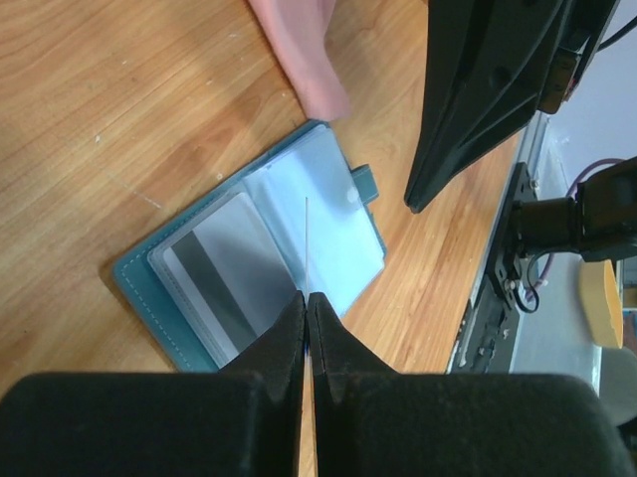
Along the camera's viewing axis, the surface at (600, 289) is 73 centimetres out.
Looking through the camera, the surface at (60, 396) is about 3 centimetres away.
Of the surface at (399, 28) and the surface at (527, 154), the more remote from the camera is the surface at (527, 154).
The photo places the surface at (292, 106) at a depth of 25 centimetres.
From the lens, the surface at (540, 366) is about 56 centimetres away.
The camera is separated from the surface at (154, 208) by 18 centimetres.
